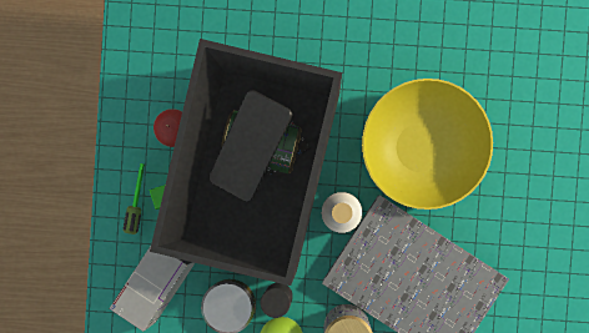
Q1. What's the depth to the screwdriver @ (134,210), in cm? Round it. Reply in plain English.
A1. 103 cm or so.

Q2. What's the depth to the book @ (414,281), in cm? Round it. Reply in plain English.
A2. 99 cm or so.

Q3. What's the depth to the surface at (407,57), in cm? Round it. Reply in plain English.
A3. 104 cm or so.

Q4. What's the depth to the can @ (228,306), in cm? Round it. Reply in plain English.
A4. 100 cm or so.

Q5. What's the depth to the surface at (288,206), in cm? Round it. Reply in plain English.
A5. 104 cm or so.

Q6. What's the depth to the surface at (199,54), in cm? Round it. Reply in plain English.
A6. 89 cm or so.

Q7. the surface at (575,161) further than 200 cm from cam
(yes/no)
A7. No

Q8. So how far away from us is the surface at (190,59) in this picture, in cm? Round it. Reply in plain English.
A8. Around 106 cm.

